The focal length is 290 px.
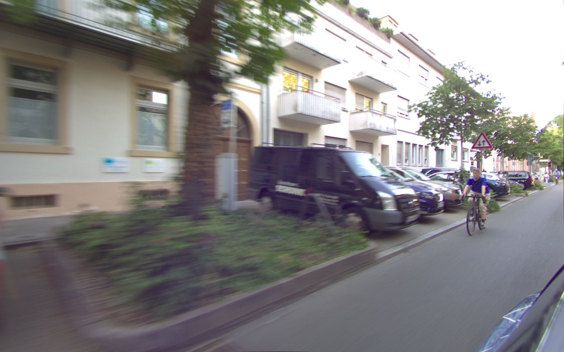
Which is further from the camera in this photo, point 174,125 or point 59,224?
point 174,125

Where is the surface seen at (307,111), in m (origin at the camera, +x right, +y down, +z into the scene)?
(1.24, -2.44, 12.16)

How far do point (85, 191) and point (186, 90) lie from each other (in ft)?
19.5

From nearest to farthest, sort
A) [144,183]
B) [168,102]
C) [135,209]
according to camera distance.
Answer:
1. [135,209]
2. [144,183]
3. [168,102]

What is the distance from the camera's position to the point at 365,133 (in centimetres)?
1779

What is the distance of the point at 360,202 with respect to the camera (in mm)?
6282

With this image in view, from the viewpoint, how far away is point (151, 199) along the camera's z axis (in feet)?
11.4

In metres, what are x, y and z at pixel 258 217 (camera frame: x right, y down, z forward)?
(-0.49, 1.05, 7.13)

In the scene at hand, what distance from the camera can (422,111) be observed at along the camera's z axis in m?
12.9

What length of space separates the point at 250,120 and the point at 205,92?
8.19 metres

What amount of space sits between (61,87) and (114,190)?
2820 millimetres

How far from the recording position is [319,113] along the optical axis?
12655mm

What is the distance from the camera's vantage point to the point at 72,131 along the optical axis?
7.56m

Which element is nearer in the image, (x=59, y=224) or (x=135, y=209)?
(x=135, y=209)

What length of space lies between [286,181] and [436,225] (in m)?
4.19

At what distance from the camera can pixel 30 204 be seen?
23.3 ft

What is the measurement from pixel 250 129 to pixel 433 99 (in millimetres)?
7895

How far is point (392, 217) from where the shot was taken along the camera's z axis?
602 centimetres

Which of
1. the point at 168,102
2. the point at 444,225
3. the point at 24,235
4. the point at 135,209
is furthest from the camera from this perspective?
the point at 168,102

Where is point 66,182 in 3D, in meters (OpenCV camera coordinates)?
(-5.43, 0.23, 7.48)

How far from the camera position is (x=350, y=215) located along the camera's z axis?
6.47 m

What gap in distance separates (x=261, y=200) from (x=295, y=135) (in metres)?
6.56

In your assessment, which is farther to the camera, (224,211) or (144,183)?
(224,211)
